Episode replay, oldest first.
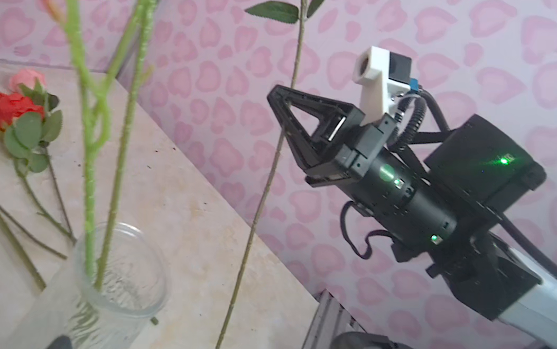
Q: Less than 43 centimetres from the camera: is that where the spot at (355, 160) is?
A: Yes
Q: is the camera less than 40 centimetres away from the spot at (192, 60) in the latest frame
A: No
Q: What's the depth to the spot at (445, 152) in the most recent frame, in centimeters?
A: 36.6
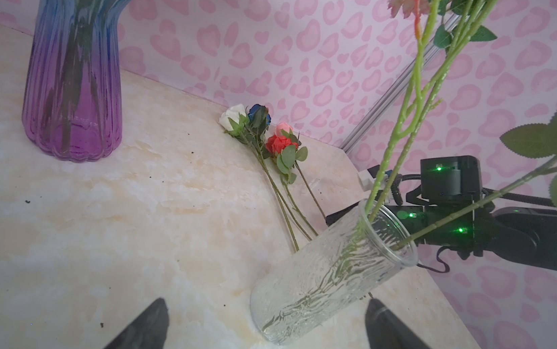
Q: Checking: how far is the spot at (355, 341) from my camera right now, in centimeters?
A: 35.7
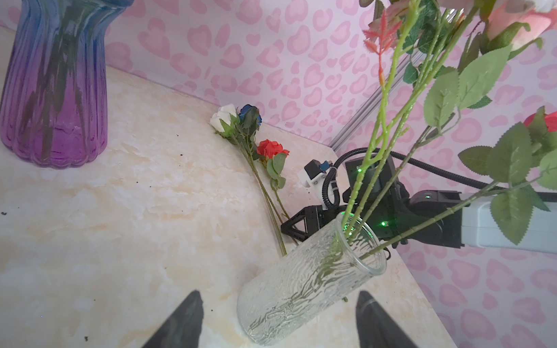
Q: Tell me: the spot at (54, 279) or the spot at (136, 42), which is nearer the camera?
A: spot at (54, 279)
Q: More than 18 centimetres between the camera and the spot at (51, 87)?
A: Yes
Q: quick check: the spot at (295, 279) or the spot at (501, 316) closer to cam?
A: spot at (295, 279)
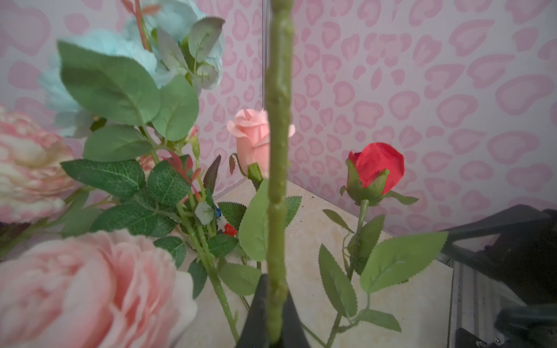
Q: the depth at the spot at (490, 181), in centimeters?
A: 47.6
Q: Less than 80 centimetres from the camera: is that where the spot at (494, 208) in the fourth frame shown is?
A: Yes
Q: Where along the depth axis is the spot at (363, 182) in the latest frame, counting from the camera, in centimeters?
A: 19.9
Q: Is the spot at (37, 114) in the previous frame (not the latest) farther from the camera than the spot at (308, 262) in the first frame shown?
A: No
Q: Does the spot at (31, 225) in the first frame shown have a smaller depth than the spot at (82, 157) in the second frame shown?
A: No
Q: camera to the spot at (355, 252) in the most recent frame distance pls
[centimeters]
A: 18.7
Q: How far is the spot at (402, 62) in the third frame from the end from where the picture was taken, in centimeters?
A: 79.9
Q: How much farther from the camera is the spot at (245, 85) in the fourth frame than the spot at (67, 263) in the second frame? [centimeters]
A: 48.4
